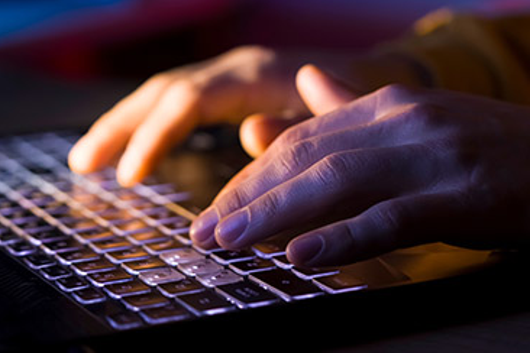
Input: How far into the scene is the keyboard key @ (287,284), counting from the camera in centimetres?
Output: 47.5 cm
